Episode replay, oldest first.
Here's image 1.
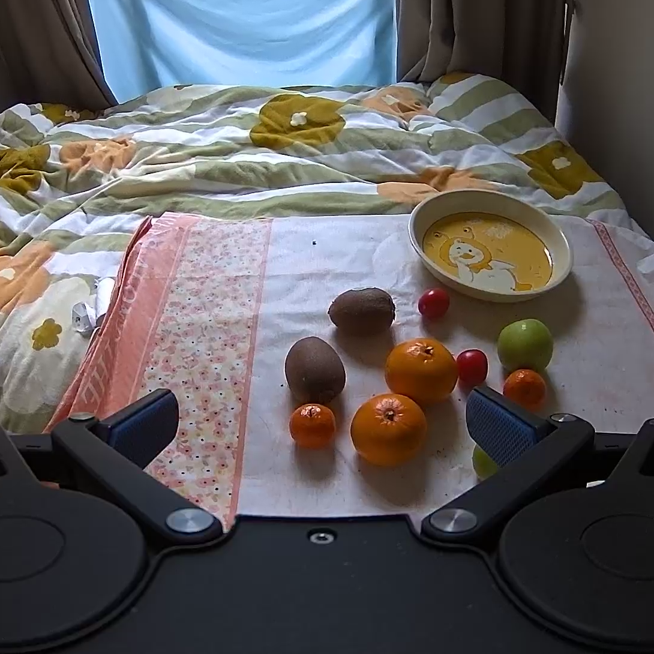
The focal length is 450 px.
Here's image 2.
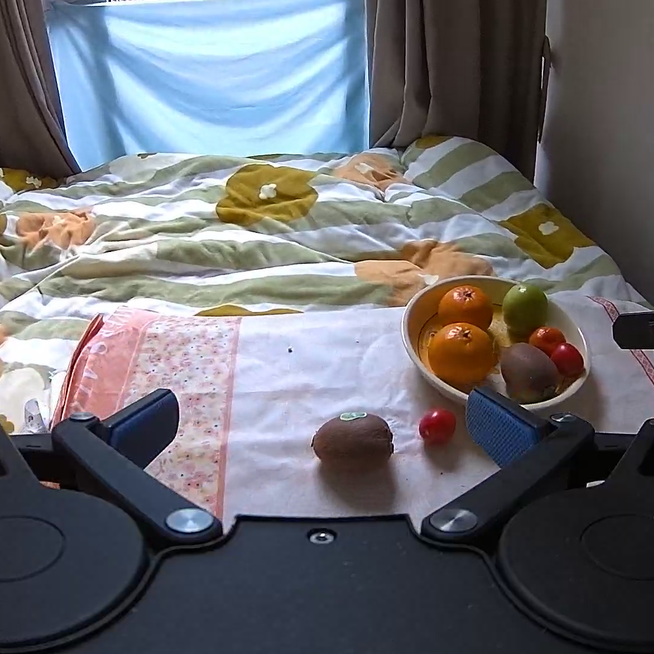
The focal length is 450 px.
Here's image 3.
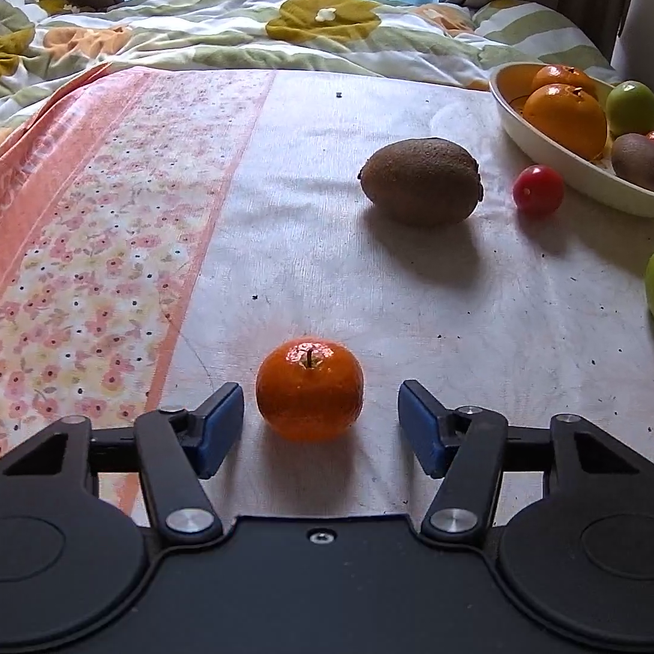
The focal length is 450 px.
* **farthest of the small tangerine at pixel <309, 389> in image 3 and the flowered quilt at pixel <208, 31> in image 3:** the flowered quilt
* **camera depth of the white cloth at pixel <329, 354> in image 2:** 45.8 cm
